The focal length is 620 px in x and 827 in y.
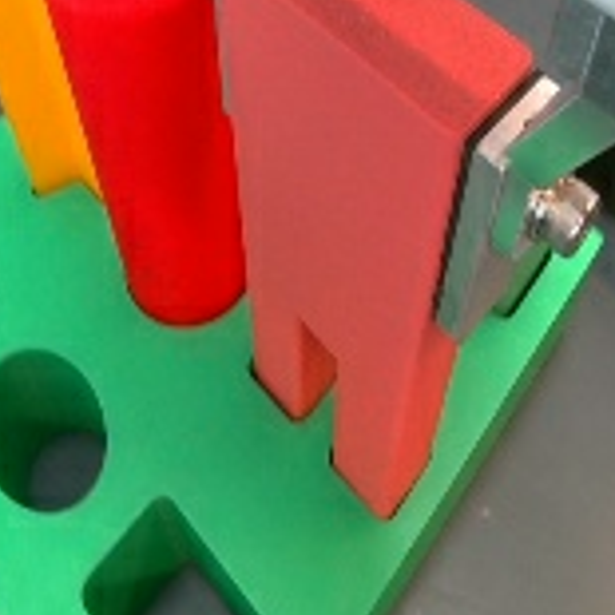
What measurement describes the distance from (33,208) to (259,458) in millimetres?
130

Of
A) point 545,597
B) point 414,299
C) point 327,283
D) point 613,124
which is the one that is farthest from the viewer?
point 545,597

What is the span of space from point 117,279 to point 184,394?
49 millimetres

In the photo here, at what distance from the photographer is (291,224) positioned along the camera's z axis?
16.0 cm

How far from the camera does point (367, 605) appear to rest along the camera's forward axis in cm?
18.9

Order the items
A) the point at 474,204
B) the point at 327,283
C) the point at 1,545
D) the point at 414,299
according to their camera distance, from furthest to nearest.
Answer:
the point at 1,545 > the point at 327,283 > the point at 414,299 > the point at 474,204

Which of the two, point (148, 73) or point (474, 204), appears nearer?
point (474, 204)

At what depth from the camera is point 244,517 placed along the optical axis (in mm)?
201

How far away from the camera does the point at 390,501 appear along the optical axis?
7.63 inches

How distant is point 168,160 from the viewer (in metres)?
0.182

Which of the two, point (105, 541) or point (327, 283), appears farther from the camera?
point (105, 541)

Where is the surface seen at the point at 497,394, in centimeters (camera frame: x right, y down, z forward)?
(6.8, 2.3, 22.1)

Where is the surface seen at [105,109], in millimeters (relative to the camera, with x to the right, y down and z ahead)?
(-55, -41, 170)

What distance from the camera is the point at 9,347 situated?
230 millimetres

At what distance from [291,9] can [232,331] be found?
0.410 ft

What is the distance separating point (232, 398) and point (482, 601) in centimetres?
11.2

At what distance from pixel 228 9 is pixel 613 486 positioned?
0.215m

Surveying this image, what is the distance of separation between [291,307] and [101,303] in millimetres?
93

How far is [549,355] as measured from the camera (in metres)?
0.285

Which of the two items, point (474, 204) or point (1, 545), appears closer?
point (474, 204)

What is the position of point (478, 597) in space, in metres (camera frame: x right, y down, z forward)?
(0.066, 0.084, 0.237)

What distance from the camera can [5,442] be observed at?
9.38 inches

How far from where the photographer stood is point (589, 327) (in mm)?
292
